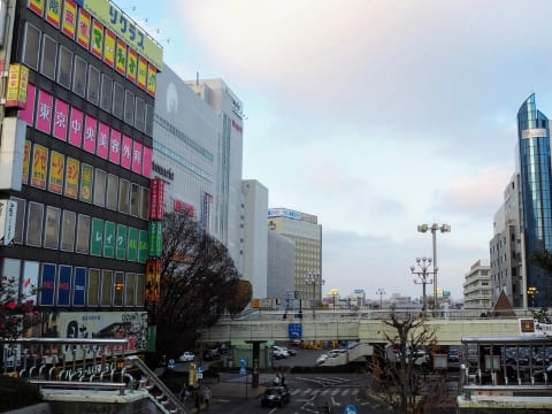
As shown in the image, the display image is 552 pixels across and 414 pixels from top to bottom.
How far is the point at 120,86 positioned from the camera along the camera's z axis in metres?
45.0

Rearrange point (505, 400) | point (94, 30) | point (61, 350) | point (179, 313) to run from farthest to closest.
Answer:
point (179, 313) > point (94, 30) > point (61, 350) > point (505, 400)

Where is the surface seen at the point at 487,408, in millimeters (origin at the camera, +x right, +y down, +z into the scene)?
(5626, 5383, 15336)

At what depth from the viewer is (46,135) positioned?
36519 millimetres

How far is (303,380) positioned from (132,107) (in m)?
40.0

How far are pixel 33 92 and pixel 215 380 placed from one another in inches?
1573

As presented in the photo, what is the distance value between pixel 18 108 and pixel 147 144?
15.1 metres

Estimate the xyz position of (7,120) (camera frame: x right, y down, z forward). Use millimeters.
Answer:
(-15011, -4861, 33468)

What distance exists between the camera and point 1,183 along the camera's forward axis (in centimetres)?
3288

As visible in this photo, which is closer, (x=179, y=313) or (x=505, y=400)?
(x=505, y=400)

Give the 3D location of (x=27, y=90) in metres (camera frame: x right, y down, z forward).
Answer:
(-14.22, -6.68, 34.15)

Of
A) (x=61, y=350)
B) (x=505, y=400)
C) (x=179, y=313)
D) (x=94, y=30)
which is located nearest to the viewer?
(x=505, y=400)

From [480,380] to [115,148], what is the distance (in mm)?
33862

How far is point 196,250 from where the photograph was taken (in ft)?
186

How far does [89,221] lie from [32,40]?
39.6 ft

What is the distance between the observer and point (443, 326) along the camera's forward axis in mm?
47402

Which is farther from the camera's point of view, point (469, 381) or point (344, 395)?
point (344, 395)

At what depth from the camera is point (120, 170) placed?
44162 millimetres

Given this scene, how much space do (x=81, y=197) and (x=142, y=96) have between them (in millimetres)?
12201

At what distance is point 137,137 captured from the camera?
46.8 metres

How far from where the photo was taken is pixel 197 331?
56.7m

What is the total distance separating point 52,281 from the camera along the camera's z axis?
3657 centimetres
